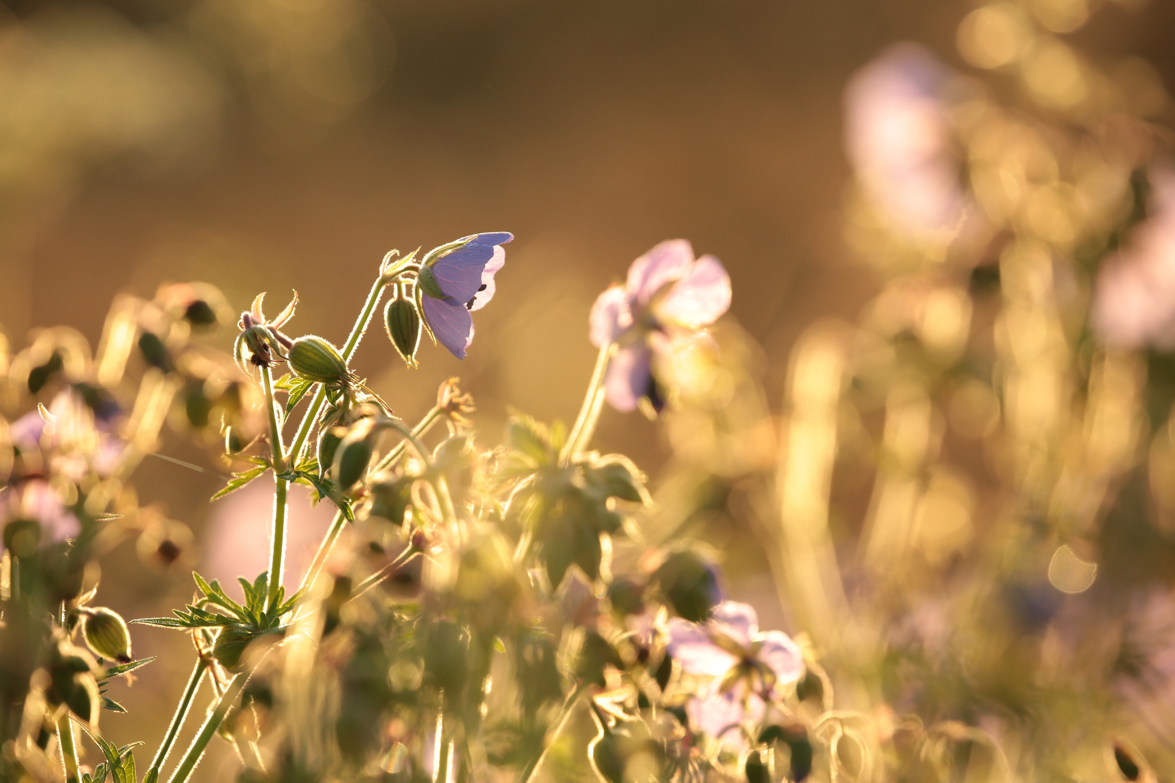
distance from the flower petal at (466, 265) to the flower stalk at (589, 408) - 3.0 centimetres
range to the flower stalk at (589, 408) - 24.9 centimetres
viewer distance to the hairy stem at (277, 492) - 23.2 centimetres
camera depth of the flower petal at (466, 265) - 24.9 centimetres
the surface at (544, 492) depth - 21.8 centimetres
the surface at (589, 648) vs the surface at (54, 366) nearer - The surface at (589, 648)
